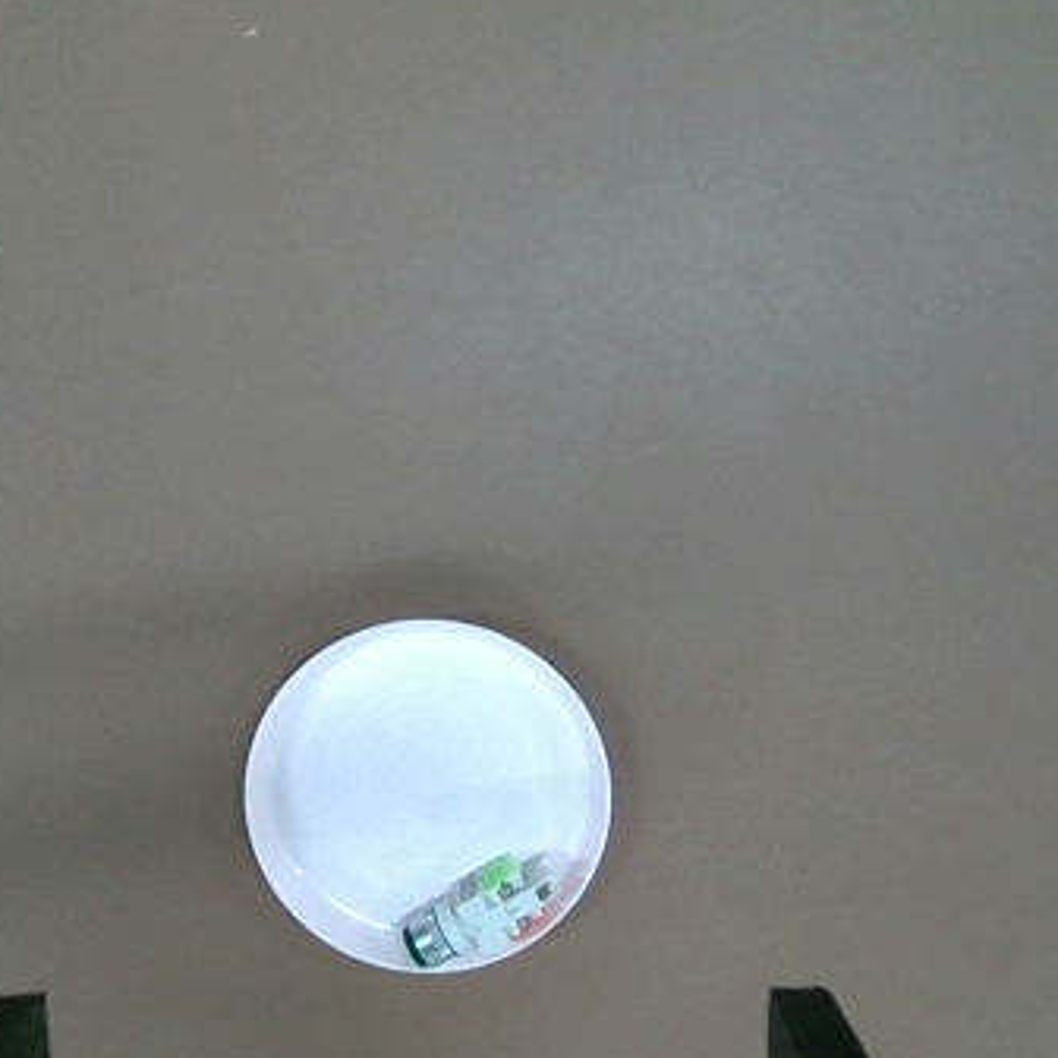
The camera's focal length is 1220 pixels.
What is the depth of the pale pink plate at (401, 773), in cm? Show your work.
Real size ≈ 18.3 cm
Edges: (252, 850), (592, 724)
Apparent size = √((592 − 252)² + (850 − 724)²) = 363 px
Distance from the camera = focal length × real size / apparent size = 1220 × 18.3 / 363 = 61.5 cm
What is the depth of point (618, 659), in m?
0.619
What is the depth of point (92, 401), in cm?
60.1
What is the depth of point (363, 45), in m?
0.577
